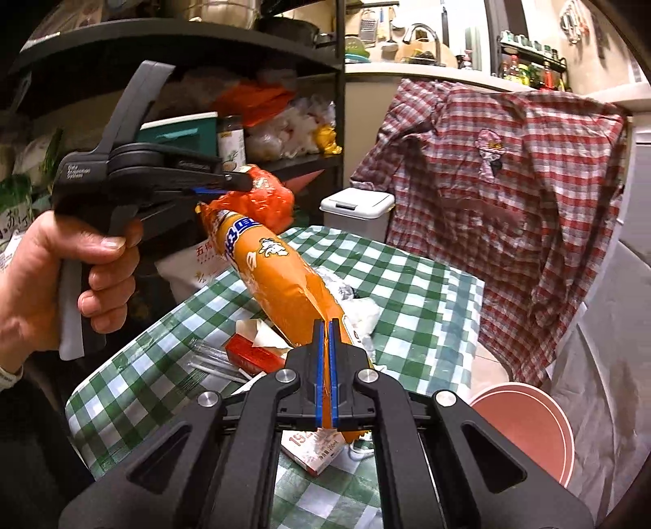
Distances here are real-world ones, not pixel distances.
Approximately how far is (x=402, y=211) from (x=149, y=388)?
0.853m

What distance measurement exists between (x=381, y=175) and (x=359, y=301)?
24.84 inches

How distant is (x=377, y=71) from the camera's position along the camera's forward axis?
0.657m

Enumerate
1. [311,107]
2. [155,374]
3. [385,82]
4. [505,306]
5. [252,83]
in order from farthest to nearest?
[311,107]
[385,82]
[505,306]
[252,83]
[155,374]

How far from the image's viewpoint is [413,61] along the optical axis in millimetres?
826

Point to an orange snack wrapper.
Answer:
[277,269]

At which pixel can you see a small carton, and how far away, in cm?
[315, 450], 17.9 cm

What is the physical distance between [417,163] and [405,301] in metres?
0.544

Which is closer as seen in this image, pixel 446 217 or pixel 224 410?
pixel 224 410

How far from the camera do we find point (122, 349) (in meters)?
0.289

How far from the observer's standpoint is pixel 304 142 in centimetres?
82.1

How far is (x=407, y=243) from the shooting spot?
87.9cm

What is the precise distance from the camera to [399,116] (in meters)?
0.679

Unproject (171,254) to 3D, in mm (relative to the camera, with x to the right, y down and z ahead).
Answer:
(-335, -28, 472)

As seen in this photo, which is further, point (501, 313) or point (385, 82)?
point (385, 82)

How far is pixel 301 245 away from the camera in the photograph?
0.568 meters

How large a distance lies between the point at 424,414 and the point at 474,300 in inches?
17.01

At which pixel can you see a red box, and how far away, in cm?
(248, 352), 26.5 cm

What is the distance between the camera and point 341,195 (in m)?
0.804

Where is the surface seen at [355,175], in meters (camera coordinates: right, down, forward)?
(0.112, -0.339, 0.880)
